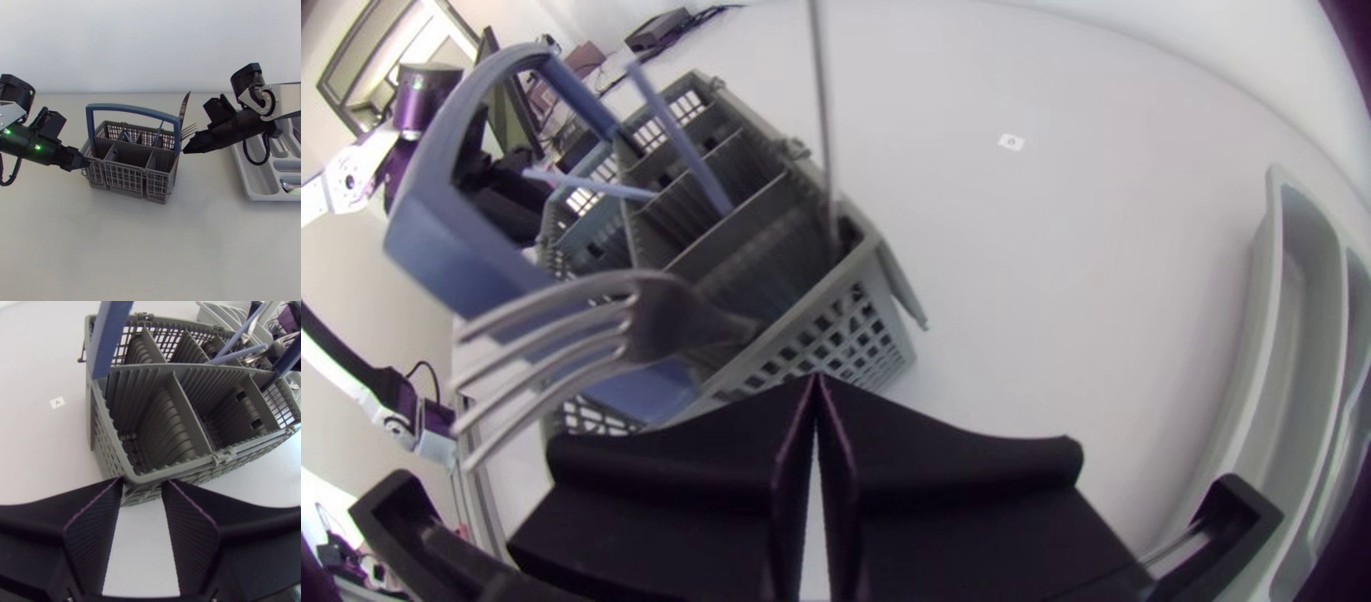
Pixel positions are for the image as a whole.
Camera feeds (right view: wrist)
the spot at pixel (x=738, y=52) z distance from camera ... 51.4 centimeters
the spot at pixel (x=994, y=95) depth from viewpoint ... 27.6 centimeters
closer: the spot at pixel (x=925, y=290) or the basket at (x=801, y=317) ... The basket at (x=801, y=317)
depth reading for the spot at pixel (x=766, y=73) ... 43.1 centimeters
